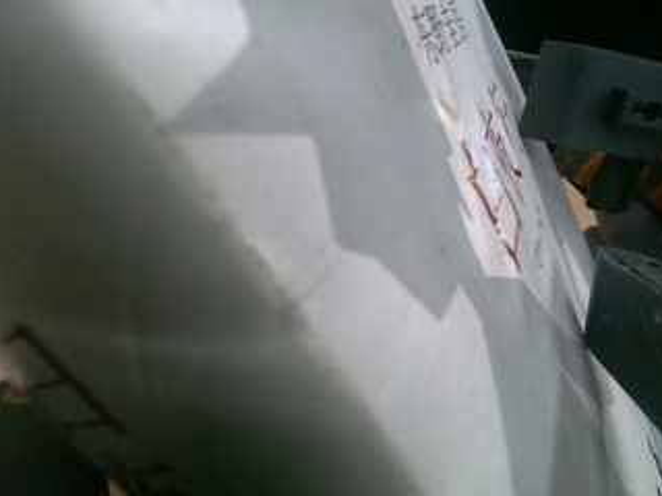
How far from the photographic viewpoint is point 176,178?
0.04 metres

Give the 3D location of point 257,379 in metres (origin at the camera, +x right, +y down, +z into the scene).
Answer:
(-0.007, 0.013, 0.043)

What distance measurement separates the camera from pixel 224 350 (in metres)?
0.04

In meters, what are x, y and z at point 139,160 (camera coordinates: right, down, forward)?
(-0.016, -0.007, 0.038)

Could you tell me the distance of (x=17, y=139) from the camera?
3.8cm

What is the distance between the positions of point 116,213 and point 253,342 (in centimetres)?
1.6

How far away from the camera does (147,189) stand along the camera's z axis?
3.9 cm

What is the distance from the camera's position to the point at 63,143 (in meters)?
0.04

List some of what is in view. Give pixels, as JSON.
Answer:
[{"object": "cover", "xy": [321, 257]}]

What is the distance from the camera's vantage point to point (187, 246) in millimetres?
40

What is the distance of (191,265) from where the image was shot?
0.04m

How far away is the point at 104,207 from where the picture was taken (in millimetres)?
39

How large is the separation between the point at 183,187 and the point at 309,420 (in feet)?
0.08
